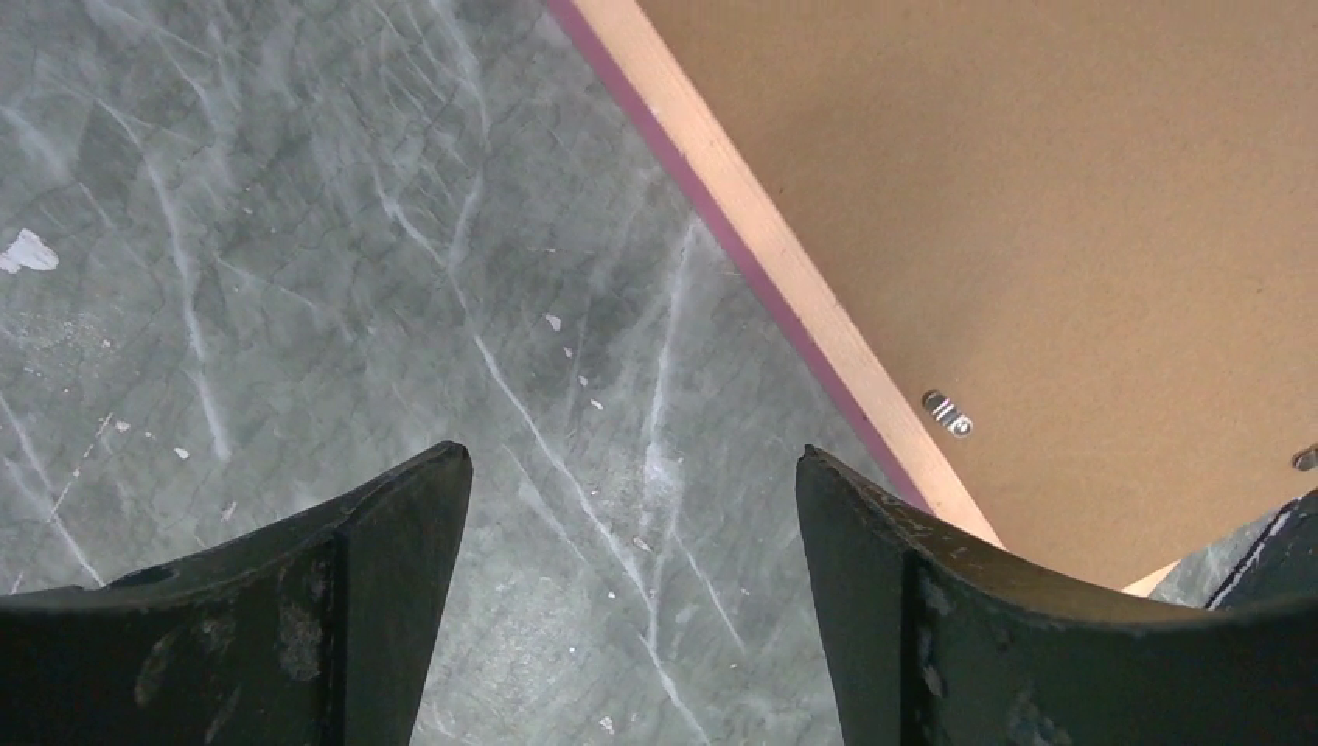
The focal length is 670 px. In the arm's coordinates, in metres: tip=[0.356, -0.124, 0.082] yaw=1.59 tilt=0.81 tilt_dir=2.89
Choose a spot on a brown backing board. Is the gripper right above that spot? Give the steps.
Brown backing board: pixel (1035, 170)
Going straight down, the gripper lands at: (579, 407)
Offset right in the picture ~ 0.146 m
Offset up in the picture ~ 0.077 m
Picture right, in the arm's axes = (cos(yaw), sin(yaw)) = (cos(1.59), sin(1.59)) = (-0.019, 1.000)
Picture up, in the arm's axes = (-sin(yaw), cos(yaw)) = (-1.000, -0.019)
Move = offset right * picture right + offset up * picture up = 0.146 * (-0.019, 1.000) + 0.077 * (-1.000, -0.019) = (-0.080, 0.145) m
Target = tip + move = (0.356, -0.124) + (-0.080, 0.145) = (0.276, 0.021) m
Distance to move = sqrt((-0.080)**2 + 0.145**2) = 0.166 m
Lined up (within 0.02 m)? 0.166 >= 0.02, so no
